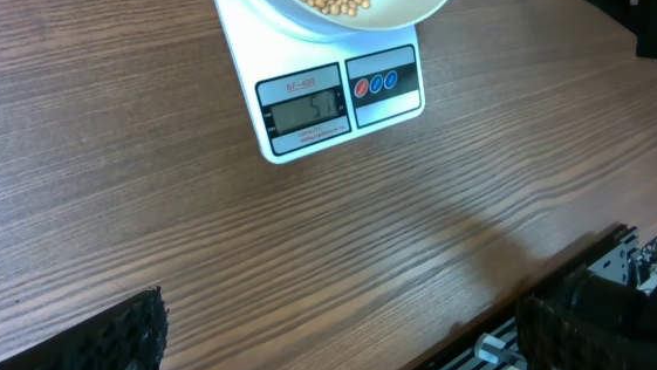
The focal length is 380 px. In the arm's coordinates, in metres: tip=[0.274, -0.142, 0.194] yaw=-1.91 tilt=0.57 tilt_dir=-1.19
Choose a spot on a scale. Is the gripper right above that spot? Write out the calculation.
Scale: at (330, 79)
Going straight down, the gripper lands at: (227, 200)
Offset right in the image ≈ 0.075 m
Offset up in the image ≈ 0.092 m
Image right, in the arm's axes = (cos(yaw), sin(yaw)) = (cos(-1.91), sin(-1.91)) = (-0.333, -0.943)
Image up, in the arm's axes = (-sin(yaw), cos(yaw)) = (0.943, -0.333)
Move = offset right × image right + offset up × image up = 0.075 × (-0.333, -0.943) + 0.092 × (0.943, -0.333) = (0.062, -0.101) m
Target = tip + move = (0.274, -0.142) + (0.062, -0.101) = (0.336, -0.243) m
Length of the move = √(0.062² + (-0.101)²) = 0.119 m
Lined up (within 0.02 m)? 0.119 ≥ 0.02, so no
